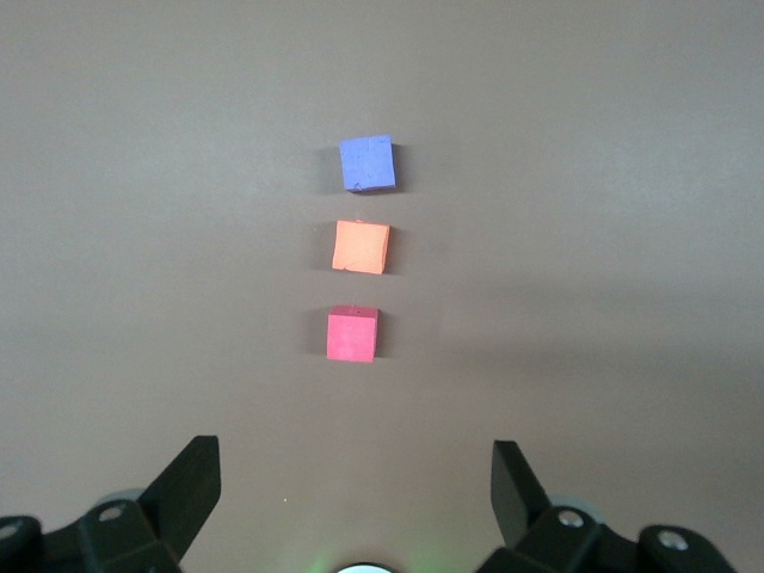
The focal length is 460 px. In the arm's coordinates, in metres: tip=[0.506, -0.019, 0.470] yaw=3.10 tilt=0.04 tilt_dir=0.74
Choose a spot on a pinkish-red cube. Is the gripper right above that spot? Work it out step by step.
Pinkish-red cube: at (351, 334)
Where the gripper would land: (389, 295)
Offset right in the image: about -0.047 m
Offset up in the image: about -0.042 m
Image right, in the arm's axes = (cos(yaw), sin(yaw)) = (cos(3.10), sin(3.10)) = (-0.999, 0.042)
Image up, in the arm's axes = (-sin(yaw), cos(yaw)) = (-0.042, -0.999)
Move = offset right * image right + offset up * image up = -0.047 * (-0.999, 0.042) + (-0.042) * (-0.042, -0.999) = (0.049, 0.040) m
Goal = tip + move = (0.506, -0.019) + (0.049, 0.040) = (0.555, 0.021) m
Distance to move = sqrt(0.049^2 + 0.040^2) = 0.063 m
Lined up (within 0.02 m)? 0.063 >= 0.02, so no
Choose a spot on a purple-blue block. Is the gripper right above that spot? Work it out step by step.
Purple-blue block: at (367, 155)
Where the gripper would land: (389, 295)
Offset right in the image: about -0.022 m
Offset up in the image: about 0.178 m
Image right, in the arm's axes = (cos(yaw), sin(yaw)) = (cos(3.10), sin(3.10)) = (-0.999, 0.042)
Image up, in the arm's axes = (-sin(yaw), cos(yaw)) = (-0.042, -0.999)
Move = offset right * image right + offset up * image up = -0.022 * (-0.999, 0.042) + 0.178 * (-0.042, -0.999) = (0.015, -0.179) m
Goal = tip + move = (0.506, -0.019) + (0.015, -0.179) = (0.521, -0.198) m
Distance to move = sqrt(0.015^2 + (-0.179)^2) = 0.180 m
Lined up (within 0.02 m)? 0.180 >= 0.02, so no
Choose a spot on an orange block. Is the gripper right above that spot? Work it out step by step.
Orange block: at (362, 241)
Where the gripper would land: (389, 295)
Offset right in the image: about -0.031 m
Offset up in the image: about 0.076 m
Image right, in the arm's axes = (cos(yaw), sin(yaw)) = (cos(3.10), sin(3.10)) = (-0.999, 0.042)
Image up, in the arm's axes = (-sin(yaw), cos(yaw)) = (-0.042, -0.999)
Move = offset right * image right + offset up * image up = -0.031 * (-0.999, 0.042) + 0.076 * (-0.042, -0.999) = (0.028, -0.077) m
Goal = tip + move = (0.506, -0.019) + (0.028, -0.077) = (0.534, -0.096) m
Distance to move = sqrt(0.028^2 + (-0.077)^2) = 0.082 m
Lined up (within 0.02 m)? 0.082 >= 0.02, so no
